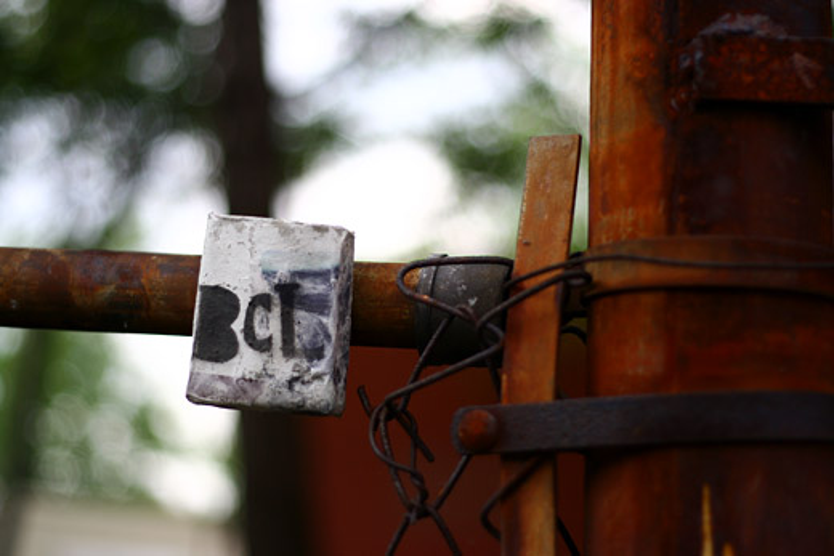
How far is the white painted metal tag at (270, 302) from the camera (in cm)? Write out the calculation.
Endpoints: (281, 220), (263, 409)
Real span: about 7.8 cm
Apparent span = sqrt((281 - 263)^2 + (409 - 220)^2) = 190 px
Focal length: about 2140 px
Distance from the camera = focal length * real span / apparent span = 2140 * 7.8 / 190 = 87.9 cm
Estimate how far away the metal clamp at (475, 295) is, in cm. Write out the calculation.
Endpoints: (457, 264), (457, 362)
Real span: about 4.0 cm
Apparent span = 362 - 264 = 98 px
Distance from the camera = focal length * real span / apparent span = 2140 * 4.0 / 98 = 87.3 cm
